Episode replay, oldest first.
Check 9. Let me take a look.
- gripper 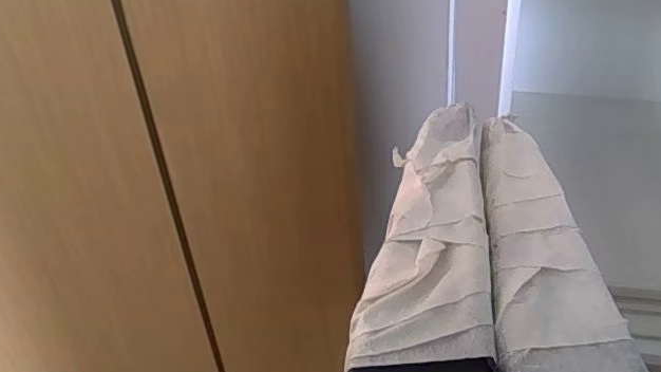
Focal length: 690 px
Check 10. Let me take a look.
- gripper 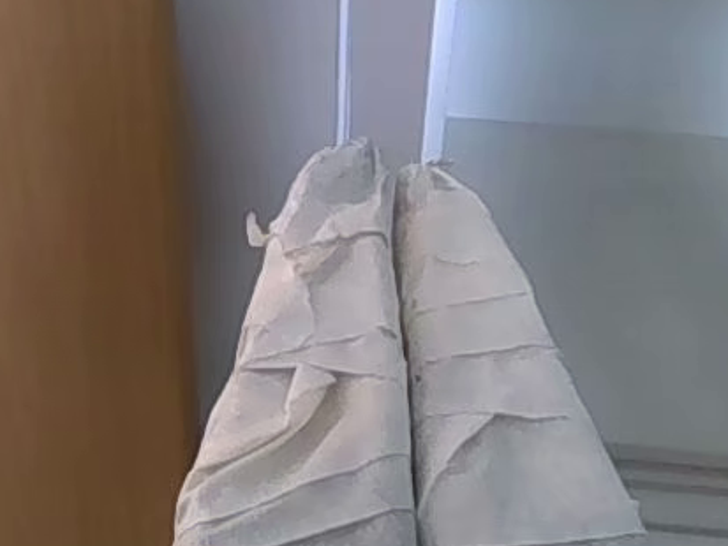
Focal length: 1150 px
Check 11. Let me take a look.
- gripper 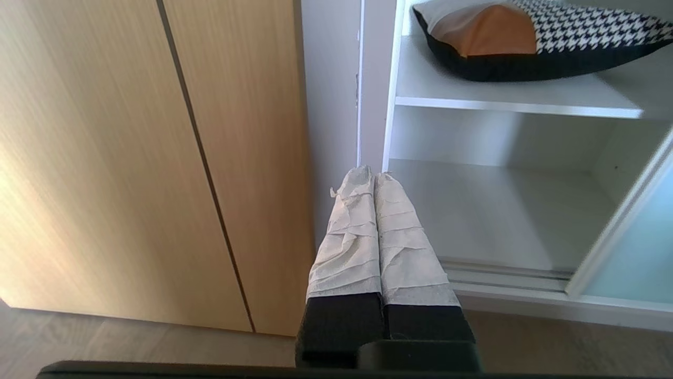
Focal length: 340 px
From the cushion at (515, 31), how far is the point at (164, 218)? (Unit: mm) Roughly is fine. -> 779
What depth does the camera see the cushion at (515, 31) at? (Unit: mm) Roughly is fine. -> 698
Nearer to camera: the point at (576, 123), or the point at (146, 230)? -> point at (146, 230)
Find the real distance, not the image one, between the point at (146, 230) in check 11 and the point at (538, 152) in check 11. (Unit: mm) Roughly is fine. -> 1293
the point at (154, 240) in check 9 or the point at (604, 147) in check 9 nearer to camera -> point at (154, 240) in check 9
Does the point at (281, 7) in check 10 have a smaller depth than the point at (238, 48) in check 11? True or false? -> False.
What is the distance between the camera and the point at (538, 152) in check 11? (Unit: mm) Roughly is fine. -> 1269
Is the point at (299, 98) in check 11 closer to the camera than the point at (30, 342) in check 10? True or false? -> True.
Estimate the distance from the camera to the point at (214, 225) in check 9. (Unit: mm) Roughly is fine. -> 622
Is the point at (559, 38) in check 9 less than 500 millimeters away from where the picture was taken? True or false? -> False.
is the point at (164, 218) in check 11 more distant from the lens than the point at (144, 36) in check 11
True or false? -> True.
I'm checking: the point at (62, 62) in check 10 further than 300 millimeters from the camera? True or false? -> True.
